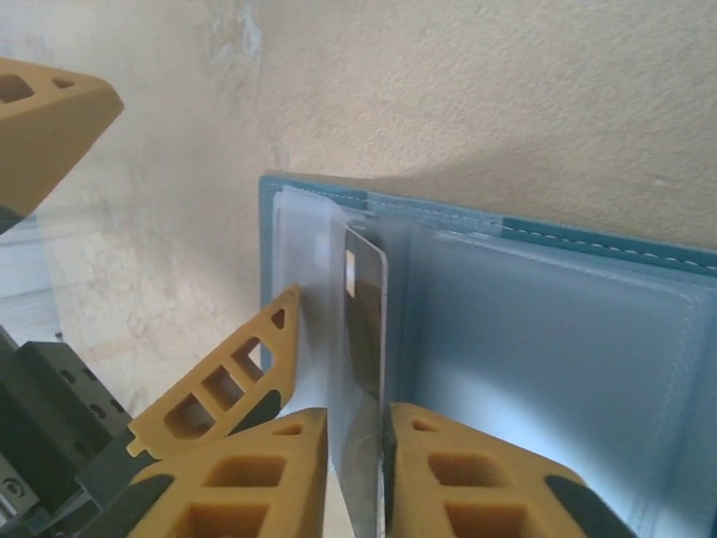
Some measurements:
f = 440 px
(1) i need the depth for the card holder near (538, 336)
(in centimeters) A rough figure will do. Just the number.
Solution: 9
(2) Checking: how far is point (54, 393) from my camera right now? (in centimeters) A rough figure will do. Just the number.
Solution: 14
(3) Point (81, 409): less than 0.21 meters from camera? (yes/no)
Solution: yes
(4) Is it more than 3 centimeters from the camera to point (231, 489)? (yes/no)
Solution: yes
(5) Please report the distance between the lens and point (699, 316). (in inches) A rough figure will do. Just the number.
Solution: 3
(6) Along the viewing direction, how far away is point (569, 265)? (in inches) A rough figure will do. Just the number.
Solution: 3
